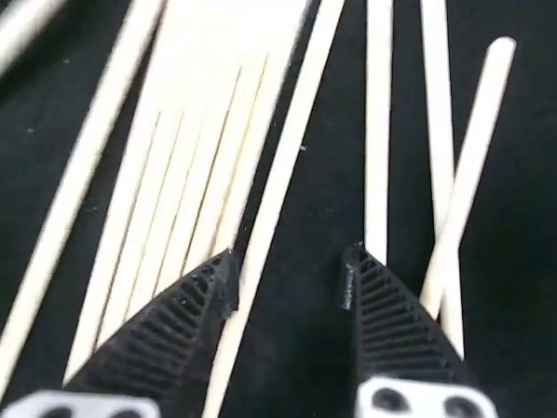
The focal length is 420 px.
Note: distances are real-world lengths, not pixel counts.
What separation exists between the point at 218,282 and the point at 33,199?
0.057m

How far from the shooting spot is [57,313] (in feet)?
0.402

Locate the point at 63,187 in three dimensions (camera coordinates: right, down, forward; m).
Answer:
(-0.058, -0.006, 0.114)

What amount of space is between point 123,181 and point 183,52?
38mm

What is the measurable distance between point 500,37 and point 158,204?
0.333ft

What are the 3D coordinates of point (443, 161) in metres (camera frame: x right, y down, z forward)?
(0.045, -0.013, 0.117)

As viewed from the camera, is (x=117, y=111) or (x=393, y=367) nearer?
(x=393, y=367)

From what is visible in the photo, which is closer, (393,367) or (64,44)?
(393,367)

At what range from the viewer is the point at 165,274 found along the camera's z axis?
120 millimetres

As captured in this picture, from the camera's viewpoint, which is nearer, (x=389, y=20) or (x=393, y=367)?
(x=393, y=367)

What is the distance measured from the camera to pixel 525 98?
0.116 m

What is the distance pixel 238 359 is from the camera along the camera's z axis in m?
0.127

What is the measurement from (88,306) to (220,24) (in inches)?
3.40

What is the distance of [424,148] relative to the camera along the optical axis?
0.383 ft

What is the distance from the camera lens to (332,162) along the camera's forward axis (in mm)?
117

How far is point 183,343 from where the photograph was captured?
3.66 inches

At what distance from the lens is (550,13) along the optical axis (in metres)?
0.112

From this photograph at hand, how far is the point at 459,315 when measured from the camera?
124mm

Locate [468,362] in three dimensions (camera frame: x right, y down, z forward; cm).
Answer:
(5.7, 4.6, 13.0)

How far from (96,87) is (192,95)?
2.5cm
